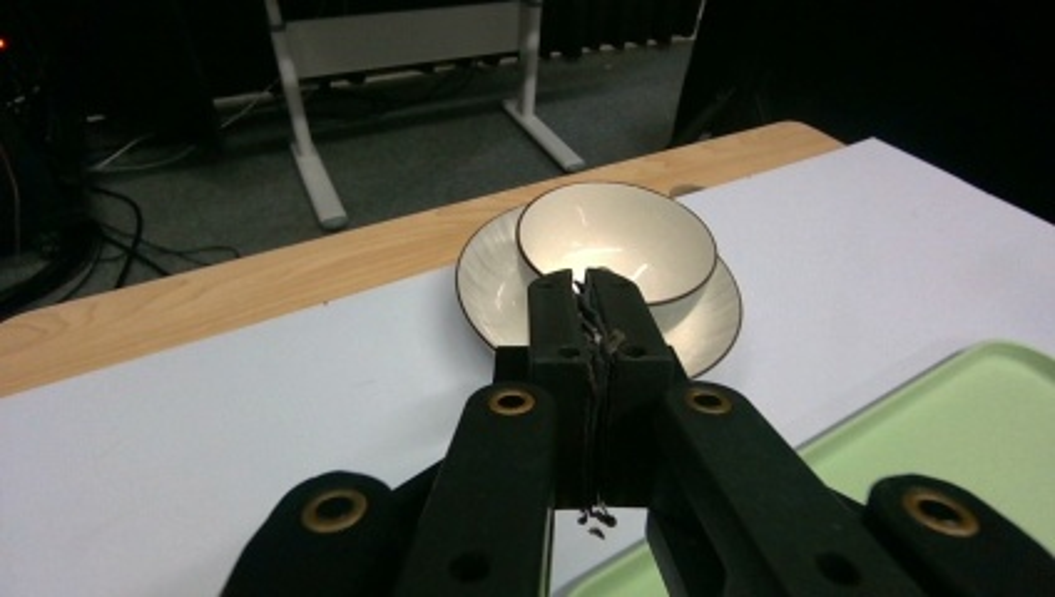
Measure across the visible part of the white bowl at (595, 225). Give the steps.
Physical span: about 11.5 cm
Edges: (524, 211), (716, 265)
Span in the image = sqrt((716 - 524)^2 + (265 - 211)^2) = 199 px
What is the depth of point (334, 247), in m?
0.430
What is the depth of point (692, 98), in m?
1.557
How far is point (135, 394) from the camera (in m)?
0.298
